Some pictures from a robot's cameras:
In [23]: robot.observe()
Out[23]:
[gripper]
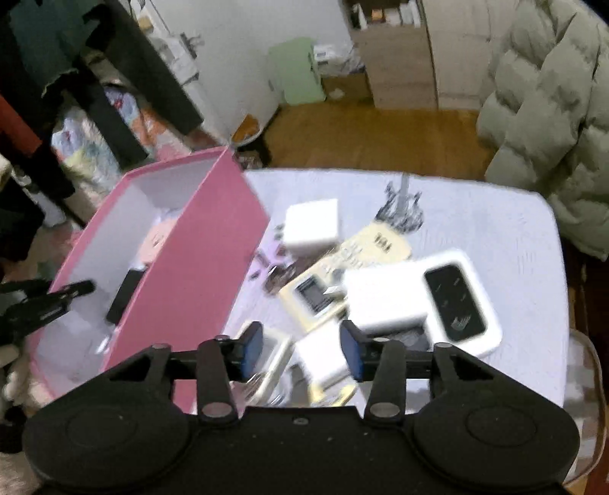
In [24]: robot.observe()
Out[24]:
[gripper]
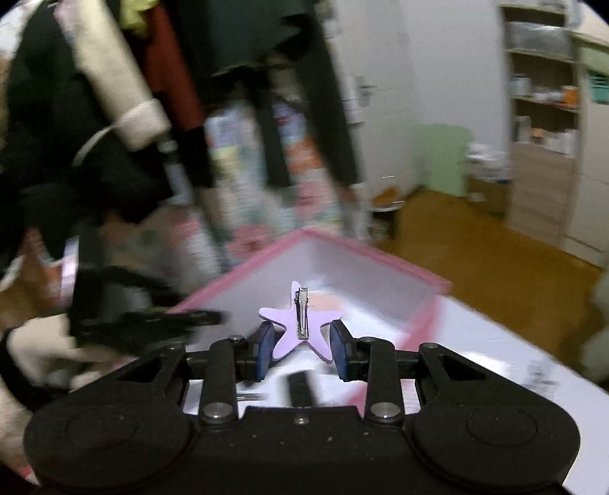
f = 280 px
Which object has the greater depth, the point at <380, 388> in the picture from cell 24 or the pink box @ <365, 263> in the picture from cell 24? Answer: The pink box @ <365, 263> in the picture from cell 24.
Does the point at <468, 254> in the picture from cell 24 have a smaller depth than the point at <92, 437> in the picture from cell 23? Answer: No.
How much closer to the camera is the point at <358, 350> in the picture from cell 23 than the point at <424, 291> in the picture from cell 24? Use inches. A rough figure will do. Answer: 6 in.
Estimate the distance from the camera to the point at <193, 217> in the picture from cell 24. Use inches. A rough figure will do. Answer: 34 in.
